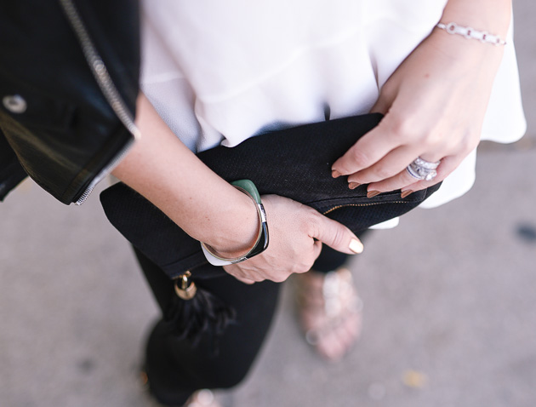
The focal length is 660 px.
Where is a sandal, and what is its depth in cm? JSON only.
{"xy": [329, 312], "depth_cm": 101.0}
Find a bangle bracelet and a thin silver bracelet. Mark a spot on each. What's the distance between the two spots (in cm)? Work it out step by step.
Bangle bracelet: pixel (260, 234), depth ≈ 55.6 cm
Thin silver bracelet: pixel (471, 33), depth ≈ 52.7 cm
Difference across the image ≈ 23.5 cm
Depth difference = 55.6 − 52.7 = 2.9 cm
Straight-line distance = √(difference across the image² + depth difference²) = √(23.5² + 2.9²) = 23.7 cm
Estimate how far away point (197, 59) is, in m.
0.489
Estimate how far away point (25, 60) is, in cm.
43.1
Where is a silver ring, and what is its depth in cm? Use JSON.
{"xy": [423, 169], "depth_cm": 54.5}
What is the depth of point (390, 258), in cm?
107.1
